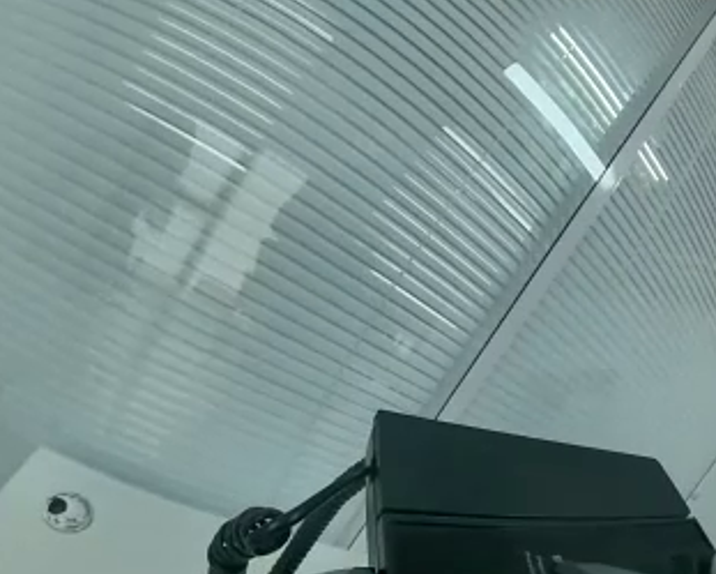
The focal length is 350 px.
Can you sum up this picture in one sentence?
The camera looks up at a shiny, ribbed ceiling or panel with light reflections, with a black boxy object and a dark cord at the bottom and a small round white fixture in the lower left.
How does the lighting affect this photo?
Bright reflections streak across the ribbed surface, and the whole photo has a cool grey-green tint.
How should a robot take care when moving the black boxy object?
It should move it slowly and keep the attached cord from snagging or being pulled tight.
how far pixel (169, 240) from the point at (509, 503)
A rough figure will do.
0.48 metres.
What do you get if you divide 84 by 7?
84 divided by 7 is 12.
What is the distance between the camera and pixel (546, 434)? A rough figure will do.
0.56 metres.
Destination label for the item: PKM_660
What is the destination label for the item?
PKM_660
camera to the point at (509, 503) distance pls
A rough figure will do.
0.09 metres.
